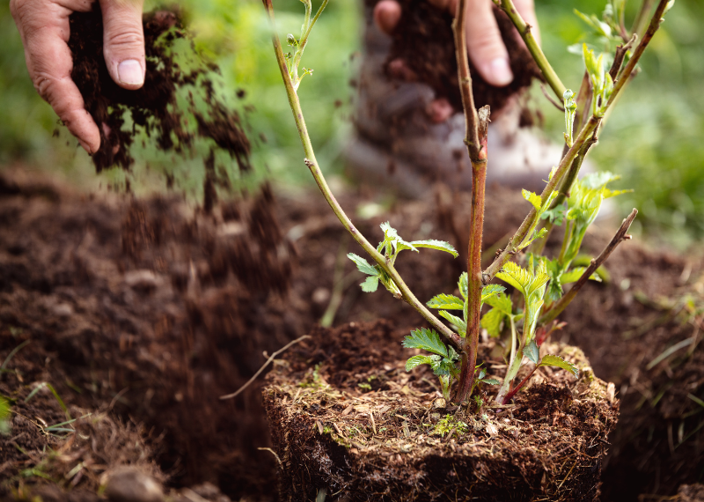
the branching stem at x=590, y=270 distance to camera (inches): 11.3
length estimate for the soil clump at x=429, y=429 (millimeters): 152
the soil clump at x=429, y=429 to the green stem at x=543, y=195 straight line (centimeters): 11.3
